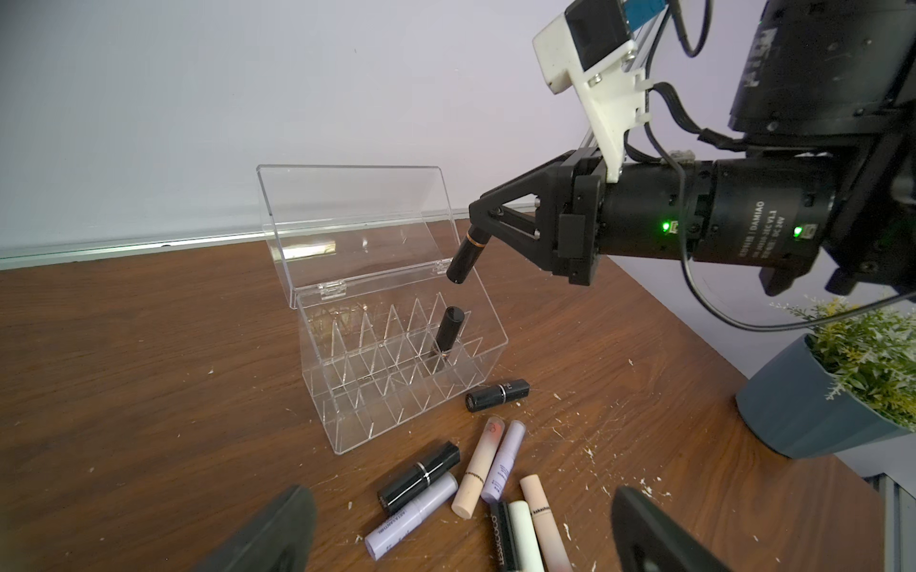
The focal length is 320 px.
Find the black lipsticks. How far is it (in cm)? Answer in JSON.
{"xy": [419, 476], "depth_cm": 27.1}
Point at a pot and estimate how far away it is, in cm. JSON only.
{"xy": [803, 395], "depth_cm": 40.4}
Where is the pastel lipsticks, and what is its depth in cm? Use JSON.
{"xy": [481, 467], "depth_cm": 29.3}
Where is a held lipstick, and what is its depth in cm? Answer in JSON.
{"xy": [463, 260], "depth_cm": 28.3}
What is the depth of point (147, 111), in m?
0.31
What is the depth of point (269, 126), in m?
0.38
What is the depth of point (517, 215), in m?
0.25
